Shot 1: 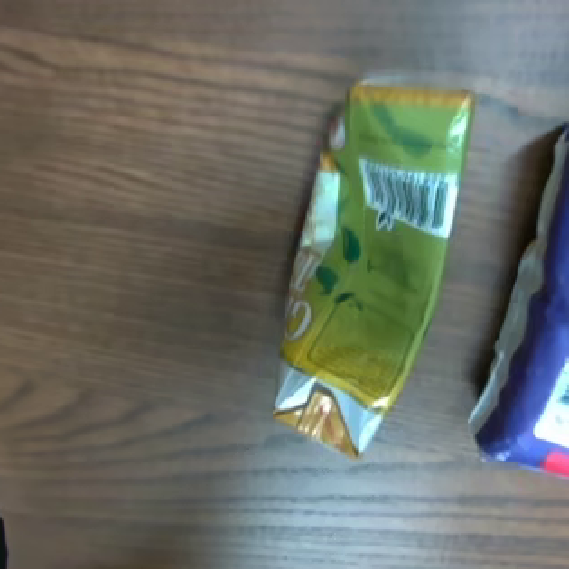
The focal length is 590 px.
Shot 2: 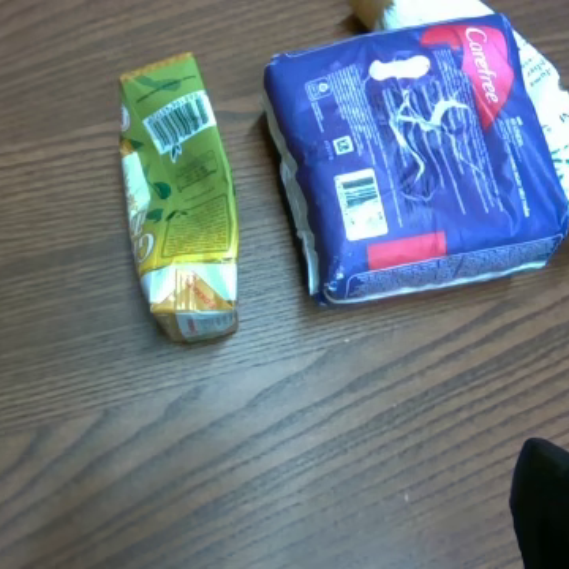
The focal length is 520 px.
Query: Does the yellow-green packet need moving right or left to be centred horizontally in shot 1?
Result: Left.
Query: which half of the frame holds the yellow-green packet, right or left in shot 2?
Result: Left.
